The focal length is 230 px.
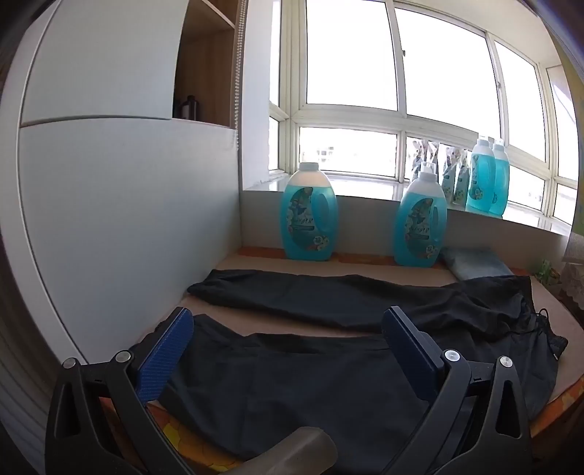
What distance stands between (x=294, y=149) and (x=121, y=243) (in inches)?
48.93

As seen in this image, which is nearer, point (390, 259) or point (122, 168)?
point (122, 168)

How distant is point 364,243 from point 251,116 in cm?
57.7

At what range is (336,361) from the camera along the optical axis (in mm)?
280

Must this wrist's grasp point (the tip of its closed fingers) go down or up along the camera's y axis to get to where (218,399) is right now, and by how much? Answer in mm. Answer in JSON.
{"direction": "down", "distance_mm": 155}

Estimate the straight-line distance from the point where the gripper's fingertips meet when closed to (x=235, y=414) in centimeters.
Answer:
18.3

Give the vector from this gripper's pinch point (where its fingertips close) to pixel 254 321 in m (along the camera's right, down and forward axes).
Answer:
(-0.061, 0.109, 0.259)

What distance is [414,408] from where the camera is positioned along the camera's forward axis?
0.614ft

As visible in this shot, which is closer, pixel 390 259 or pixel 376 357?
pixel 376 357

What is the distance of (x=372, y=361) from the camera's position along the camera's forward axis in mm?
274

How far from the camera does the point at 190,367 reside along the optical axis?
0.844ft

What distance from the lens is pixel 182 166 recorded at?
417 millimetres

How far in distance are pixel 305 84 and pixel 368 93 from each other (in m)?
0.405

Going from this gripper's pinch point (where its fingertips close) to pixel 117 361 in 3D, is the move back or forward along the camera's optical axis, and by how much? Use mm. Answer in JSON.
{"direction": "back", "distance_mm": 73}

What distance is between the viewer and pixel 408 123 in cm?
111.4

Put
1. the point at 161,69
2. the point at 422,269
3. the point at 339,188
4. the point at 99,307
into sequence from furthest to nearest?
the point at 339,188 → the point at 422,269 → the point at 161,69 → the point at 99,307

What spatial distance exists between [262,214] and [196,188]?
270 millimetres

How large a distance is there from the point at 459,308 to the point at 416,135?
1210mm

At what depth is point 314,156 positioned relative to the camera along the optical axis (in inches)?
54.48

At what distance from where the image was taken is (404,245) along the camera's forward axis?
589mm

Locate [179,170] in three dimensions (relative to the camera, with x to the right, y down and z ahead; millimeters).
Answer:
(-225, -149, 411)

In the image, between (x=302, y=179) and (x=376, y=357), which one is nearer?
(x=376, y=357)

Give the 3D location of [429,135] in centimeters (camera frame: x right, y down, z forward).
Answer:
(89.0, -67.4, 110.3)

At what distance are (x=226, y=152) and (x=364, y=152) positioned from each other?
1.011 m

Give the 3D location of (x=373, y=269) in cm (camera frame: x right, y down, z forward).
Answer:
(23.5, 7.3, 58.5)

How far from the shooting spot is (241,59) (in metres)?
0.539

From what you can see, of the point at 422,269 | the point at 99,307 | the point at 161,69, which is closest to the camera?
the point at 99,307
